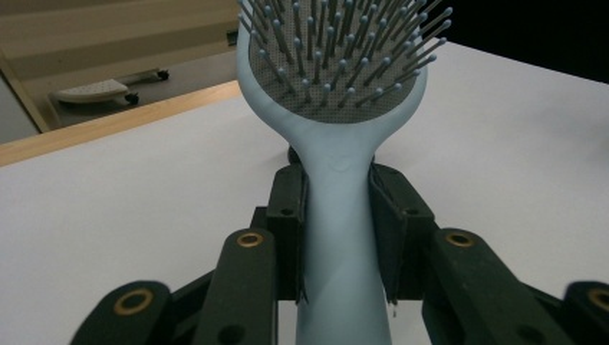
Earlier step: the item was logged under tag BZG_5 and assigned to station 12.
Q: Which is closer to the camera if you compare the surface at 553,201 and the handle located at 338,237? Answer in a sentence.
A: Pretty sure it's the handle located at 338,237.
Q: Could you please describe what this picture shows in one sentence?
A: A black robotic gripper holds a light blue hairbrush by its handle above a white tabletop with a wooden edge.
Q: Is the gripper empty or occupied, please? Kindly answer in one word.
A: Occupied
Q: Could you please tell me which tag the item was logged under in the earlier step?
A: The item was logged under tag BZG_5.
